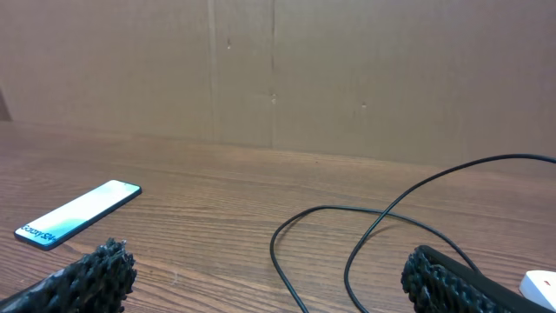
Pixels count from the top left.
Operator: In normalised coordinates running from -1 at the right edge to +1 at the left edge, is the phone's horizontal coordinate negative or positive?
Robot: Positive
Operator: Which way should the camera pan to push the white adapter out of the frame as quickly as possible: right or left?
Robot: Left
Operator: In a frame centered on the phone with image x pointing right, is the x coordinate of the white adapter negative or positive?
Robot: Positive
